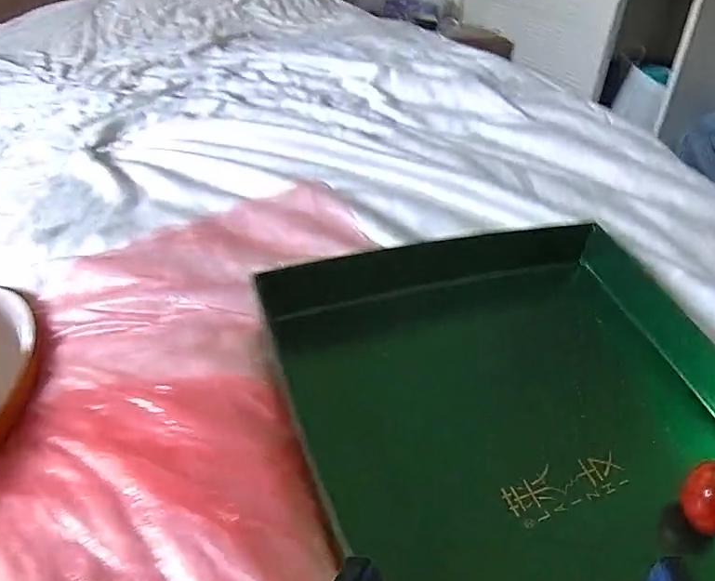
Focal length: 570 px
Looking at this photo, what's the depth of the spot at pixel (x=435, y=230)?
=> 38.5 cm
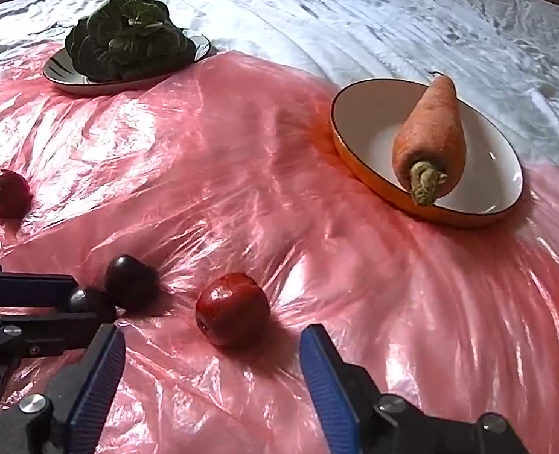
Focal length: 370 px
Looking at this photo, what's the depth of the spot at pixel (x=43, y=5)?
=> 57.7 cm
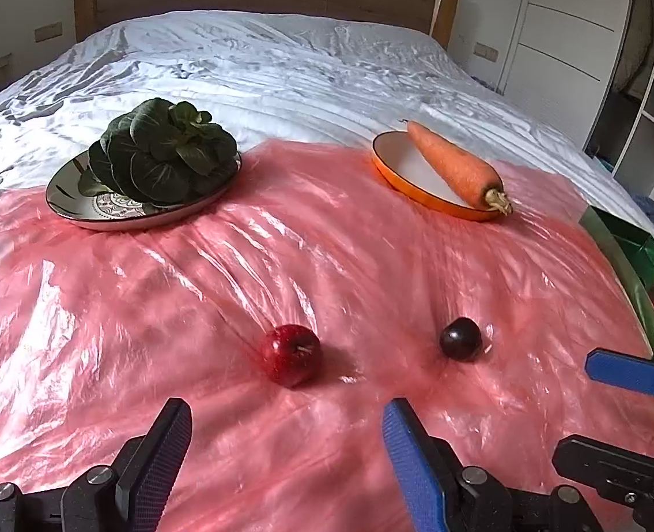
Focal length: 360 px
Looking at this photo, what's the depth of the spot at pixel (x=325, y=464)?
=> 14.2 cm
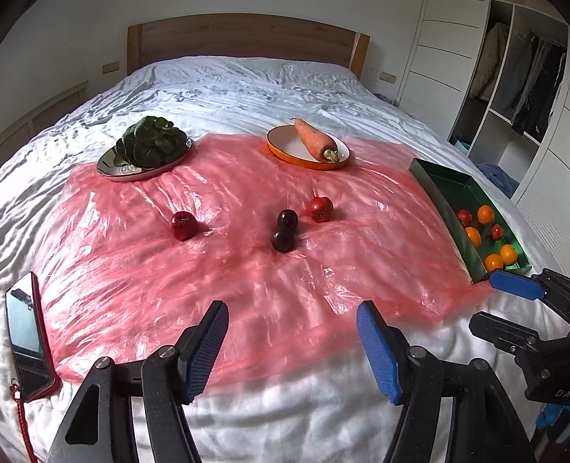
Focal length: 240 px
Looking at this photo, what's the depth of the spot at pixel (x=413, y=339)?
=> 19.1 cm
